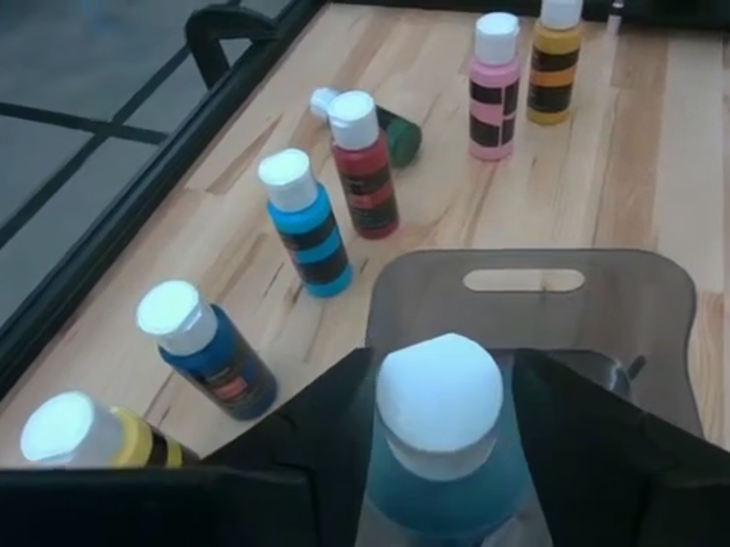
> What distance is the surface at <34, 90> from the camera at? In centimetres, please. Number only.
226.9
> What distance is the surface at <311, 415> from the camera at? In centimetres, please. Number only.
7.2
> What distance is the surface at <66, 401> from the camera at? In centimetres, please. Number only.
19.8
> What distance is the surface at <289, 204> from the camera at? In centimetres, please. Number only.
26.2
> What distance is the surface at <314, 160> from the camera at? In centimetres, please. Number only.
40.6
